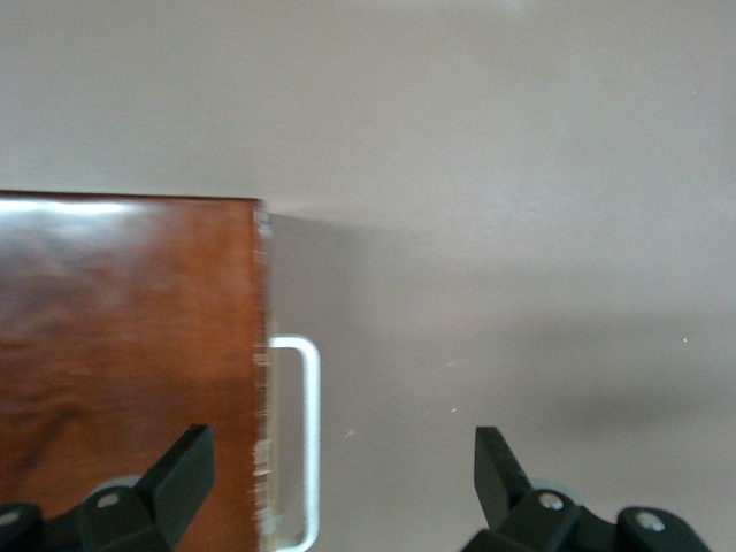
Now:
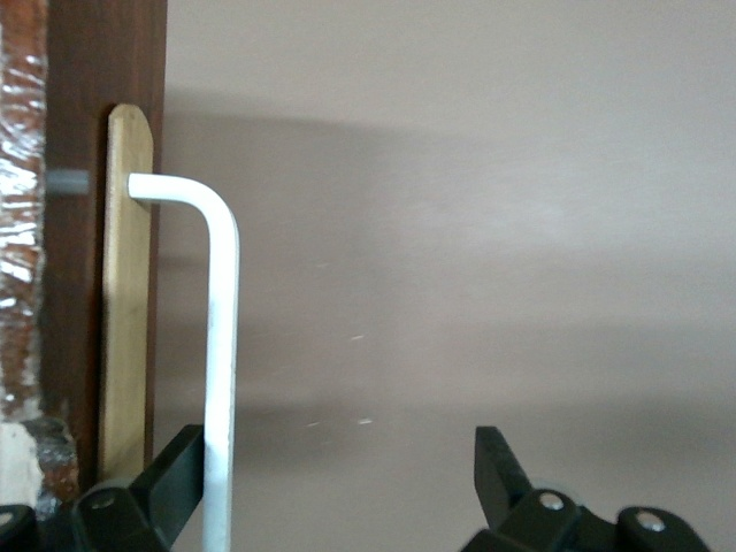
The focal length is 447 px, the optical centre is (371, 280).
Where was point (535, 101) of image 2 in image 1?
[553, 225]
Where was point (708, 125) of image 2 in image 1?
[646, 235]
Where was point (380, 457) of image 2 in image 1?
[463, 428]
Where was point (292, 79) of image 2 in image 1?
[420, 217]
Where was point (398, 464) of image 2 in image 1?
[473, 431]
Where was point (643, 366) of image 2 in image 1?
[605, 372]
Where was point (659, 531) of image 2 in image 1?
on the gripper
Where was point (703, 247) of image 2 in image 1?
[640, 304]
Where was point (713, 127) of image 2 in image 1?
[649, 236]
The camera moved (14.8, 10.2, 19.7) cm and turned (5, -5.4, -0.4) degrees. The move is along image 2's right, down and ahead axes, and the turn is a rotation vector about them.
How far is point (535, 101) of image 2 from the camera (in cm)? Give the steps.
Same point in image 1: (553, 225)
Lens distortion: small
With the camera's turn undone = (553, 225) rotated by (-5, 5.4, 0.4) degrees = (603, 264)
Shift in y = 264 - 101 = 163 px
Pixels from centre = 264 - 280 = -16 px
Depth = (focal length · move down - pixels from centre · move ahead) / shift = (447 · 10.2 - (-16) · 19.7) / 163 = (4559.4 - (-315.2)) / 163 = 4874.6 / 163 = 29.9 cm
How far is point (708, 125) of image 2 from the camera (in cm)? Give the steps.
Same point in image 1: (646, 235)
Lens distortion: small
With the camera's turn undone = (646, 235) rotated by (-5, 5.4, 0.4) degrees = (706, 275)
Shift in y = 275 - 125 = 150 px
Pixels from centre = 275 - 280 = -5 px
Depth = (focal length · move down - pixels from centre · move ahead) / shift = (447 · 10.2 - (-5) · 19.7) / 150 = (4559.4 - (-98.5)) / 150 = 4657.9 / 150 = 31.1 cm
